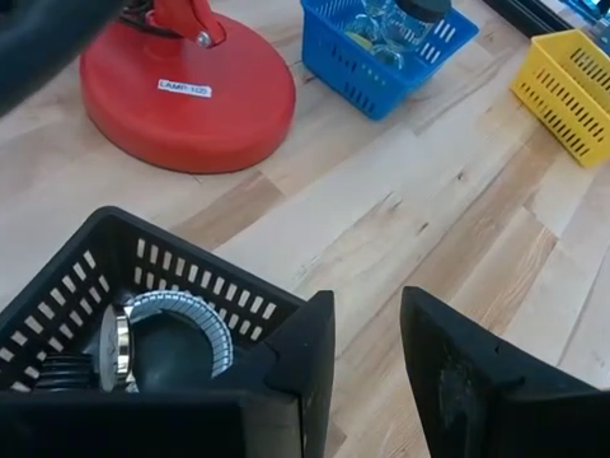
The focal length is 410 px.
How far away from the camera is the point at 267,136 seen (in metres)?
0.289

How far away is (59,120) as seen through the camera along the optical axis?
0.274 m

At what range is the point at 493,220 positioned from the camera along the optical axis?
0.339 meters

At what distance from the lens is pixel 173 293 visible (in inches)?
8.17

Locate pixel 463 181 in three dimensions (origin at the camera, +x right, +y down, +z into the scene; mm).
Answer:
(140, -42, 355)

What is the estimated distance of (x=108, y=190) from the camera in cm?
25.9

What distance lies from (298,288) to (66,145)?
0.554 feet

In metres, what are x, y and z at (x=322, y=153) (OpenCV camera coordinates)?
(0.014, -0.059, 0.323)

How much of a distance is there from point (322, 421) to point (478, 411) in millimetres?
29

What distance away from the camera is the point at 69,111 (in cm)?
27.9

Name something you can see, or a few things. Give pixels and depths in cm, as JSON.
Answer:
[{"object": "black tray", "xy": [179, 347], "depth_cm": 21.9}]

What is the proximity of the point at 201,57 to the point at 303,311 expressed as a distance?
0.862 feet

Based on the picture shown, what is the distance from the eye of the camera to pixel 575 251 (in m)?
0.349

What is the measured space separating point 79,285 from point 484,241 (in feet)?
0.923

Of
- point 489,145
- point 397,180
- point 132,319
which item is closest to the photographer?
point 132,319

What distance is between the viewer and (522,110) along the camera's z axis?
443 millimetres

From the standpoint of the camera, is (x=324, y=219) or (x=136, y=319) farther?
(x=324, y=219)

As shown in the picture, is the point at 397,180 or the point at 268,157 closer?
the point at 268,157
